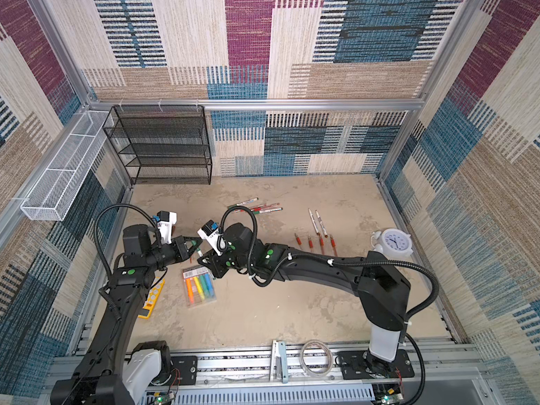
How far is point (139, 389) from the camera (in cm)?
53.2
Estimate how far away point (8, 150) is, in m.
0.64
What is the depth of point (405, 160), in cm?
108.1
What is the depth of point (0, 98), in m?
0.62
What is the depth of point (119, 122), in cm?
97.6
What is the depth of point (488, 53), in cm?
70.8
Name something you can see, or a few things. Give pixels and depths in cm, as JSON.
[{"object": "black wire mesh shelf", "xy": [156, 144], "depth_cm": 111.3}, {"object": "coiled clear cable", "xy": [319, 342], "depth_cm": 77.9}, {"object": "metal bracket on rail", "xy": [278, 368], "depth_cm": 73.4}, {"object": "white wire mesh basket", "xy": [52, 196], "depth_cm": 71.9}]
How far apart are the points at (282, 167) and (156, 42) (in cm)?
69.6
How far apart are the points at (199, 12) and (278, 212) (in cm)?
73.0
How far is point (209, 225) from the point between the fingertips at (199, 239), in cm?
11.2
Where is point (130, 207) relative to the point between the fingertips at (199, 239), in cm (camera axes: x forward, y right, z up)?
-11.5, -15.3, 9.8
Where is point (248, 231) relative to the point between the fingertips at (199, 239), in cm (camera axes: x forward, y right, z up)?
-16.2, 14.5, 4.2
